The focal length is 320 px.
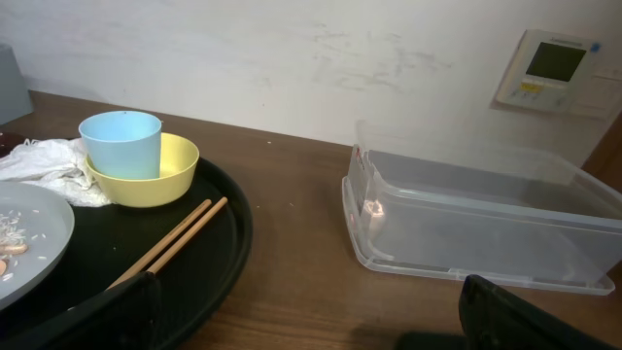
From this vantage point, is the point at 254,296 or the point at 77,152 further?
the point at 77,152

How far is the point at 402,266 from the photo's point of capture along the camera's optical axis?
1.129 ft

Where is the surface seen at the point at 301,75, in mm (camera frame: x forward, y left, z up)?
(568, 11, 177)

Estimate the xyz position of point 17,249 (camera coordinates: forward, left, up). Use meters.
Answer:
(0.276, 0.256, -0.067)

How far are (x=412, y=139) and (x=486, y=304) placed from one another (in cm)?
40.1

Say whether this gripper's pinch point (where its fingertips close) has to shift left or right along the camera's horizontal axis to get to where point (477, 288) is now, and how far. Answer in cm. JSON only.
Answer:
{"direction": "right", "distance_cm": 4.7}

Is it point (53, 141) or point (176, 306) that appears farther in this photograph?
point (53, 141)

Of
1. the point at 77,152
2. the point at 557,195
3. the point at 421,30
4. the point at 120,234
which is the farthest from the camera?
the point at 421,30

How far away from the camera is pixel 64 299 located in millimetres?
251

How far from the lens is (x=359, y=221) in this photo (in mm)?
354

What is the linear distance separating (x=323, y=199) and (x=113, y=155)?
0.856 ft

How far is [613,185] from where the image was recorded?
589mm

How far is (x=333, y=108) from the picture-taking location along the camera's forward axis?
59.7 cm

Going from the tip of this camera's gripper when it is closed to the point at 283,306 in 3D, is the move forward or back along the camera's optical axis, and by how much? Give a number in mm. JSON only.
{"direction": "forward", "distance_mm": 188}

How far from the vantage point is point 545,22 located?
0.51 m

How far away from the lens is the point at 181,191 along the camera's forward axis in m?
0.37

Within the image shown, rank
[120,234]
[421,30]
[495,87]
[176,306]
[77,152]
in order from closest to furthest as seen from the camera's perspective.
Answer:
[176,306], [120,234], [77,152], [421,30], [495,87]

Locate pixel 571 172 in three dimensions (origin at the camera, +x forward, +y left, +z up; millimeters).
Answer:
(430, -364, 2)

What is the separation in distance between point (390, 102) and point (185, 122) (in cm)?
38.7

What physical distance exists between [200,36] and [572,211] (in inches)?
24.68

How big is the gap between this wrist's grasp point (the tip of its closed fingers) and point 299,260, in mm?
249

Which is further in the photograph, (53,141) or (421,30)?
(421,30)

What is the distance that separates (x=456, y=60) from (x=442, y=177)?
215 millimetres

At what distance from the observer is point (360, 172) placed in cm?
36.7

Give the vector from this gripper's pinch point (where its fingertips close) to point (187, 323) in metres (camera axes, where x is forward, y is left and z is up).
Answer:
(0.134, 0.088, -0.074)

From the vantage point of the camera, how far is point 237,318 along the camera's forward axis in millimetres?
266

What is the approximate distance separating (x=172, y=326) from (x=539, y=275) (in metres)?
0.39
